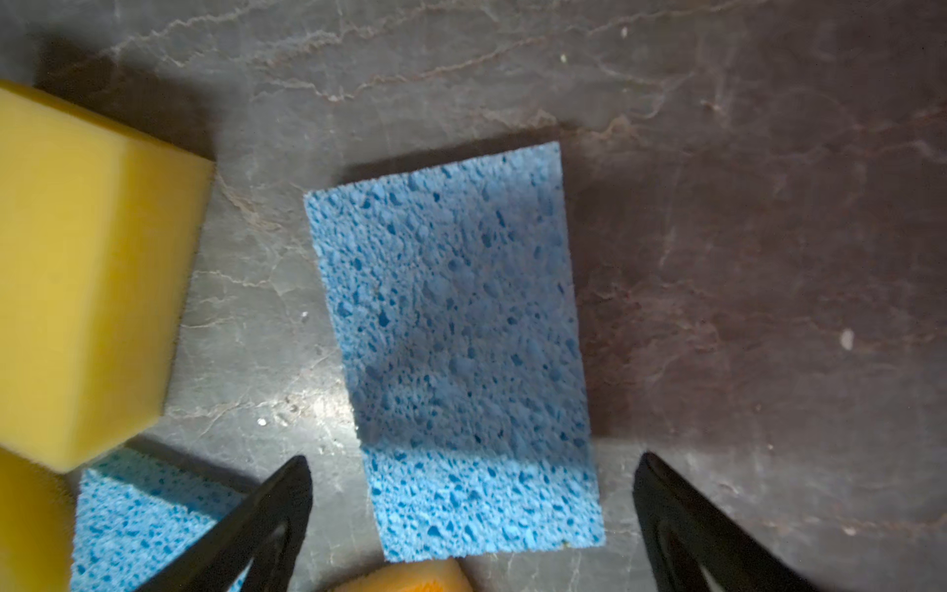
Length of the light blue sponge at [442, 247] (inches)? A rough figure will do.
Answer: 5 in
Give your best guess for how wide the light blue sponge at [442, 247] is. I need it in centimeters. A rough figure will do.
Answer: 7 cm
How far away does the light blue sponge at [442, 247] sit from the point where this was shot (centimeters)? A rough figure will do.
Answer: 10 cm
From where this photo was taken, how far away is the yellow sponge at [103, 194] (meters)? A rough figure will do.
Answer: 0.09 m
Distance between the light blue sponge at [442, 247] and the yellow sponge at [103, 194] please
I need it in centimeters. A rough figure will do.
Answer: 9 cm
